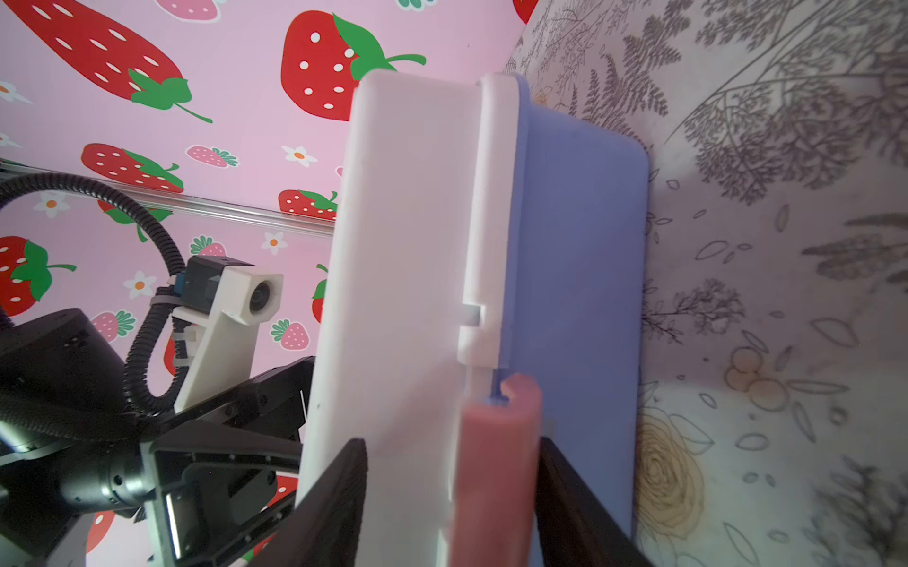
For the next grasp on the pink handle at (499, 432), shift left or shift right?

right

